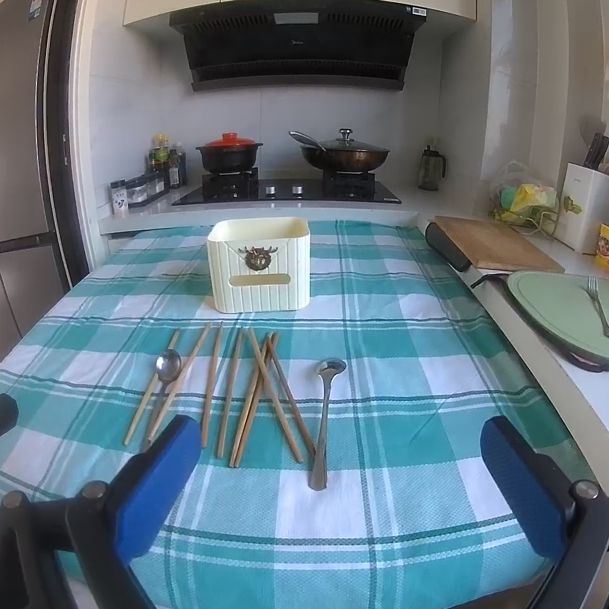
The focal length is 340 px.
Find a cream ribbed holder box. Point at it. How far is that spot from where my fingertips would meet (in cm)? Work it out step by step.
Where the fingertips would meet: pixel (342, 410), depth ≈ 12.9 cm
Cream ribbed holder box: pixel (260, 259), depth ≈ 49.9 cm
Forward = object depth − fingertip depth = 49.9 − 12.9 = 37.0 cm
Right of the fingertips ≈ -12.1 cm
Down from the fingertips ≈ -12.2 cm
Straight-line distance = √(forward² + right² + down²) = √(37.0² + (-12.1)² + (-12.2)²) = 40.8 cm
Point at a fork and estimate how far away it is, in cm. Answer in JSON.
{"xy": [592, 286], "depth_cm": 51.2}
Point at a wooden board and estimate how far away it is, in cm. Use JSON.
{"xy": [490, 244], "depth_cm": 67.5}
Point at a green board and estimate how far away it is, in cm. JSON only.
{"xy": [558, 301], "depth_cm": 47.1}
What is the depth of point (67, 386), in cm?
35.5
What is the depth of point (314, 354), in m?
0.461
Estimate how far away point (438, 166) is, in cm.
127.3
